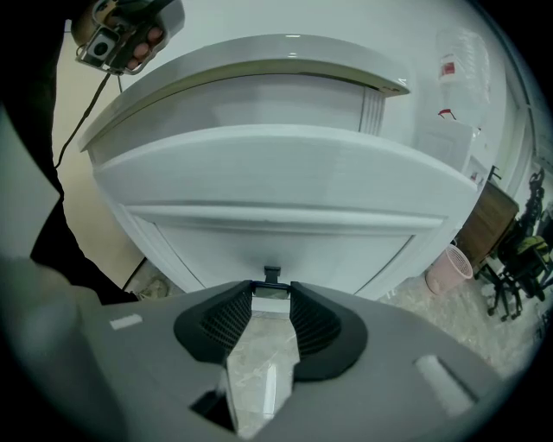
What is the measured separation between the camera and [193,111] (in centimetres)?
18.1

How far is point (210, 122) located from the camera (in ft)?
0.66

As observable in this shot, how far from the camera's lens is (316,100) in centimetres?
16.8

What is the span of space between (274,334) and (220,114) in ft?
2.45

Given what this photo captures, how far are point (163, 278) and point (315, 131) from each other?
98.0cm

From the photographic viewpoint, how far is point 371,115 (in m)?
0.17

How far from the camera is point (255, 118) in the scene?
0.20 metres

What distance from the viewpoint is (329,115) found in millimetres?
184

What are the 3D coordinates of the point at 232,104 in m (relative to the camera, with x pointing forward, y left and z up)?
(0.178, 0.069, 0.199)

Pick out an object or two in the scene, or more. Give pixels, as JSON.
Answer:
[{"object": "pink bin", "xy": [448, 268]}, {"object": "small dark handle", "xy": [271, 274]}]

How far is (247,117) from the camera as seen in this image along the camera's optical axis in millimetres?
197

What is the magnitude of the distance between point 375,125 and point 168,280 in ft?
3.55

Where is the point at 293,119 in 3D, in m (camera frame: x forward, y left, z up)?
(0.197, -0.037, 0.177)

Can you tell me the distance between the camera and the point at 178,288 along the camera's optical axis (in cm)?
58.6

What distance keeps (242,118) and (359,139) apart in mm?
225
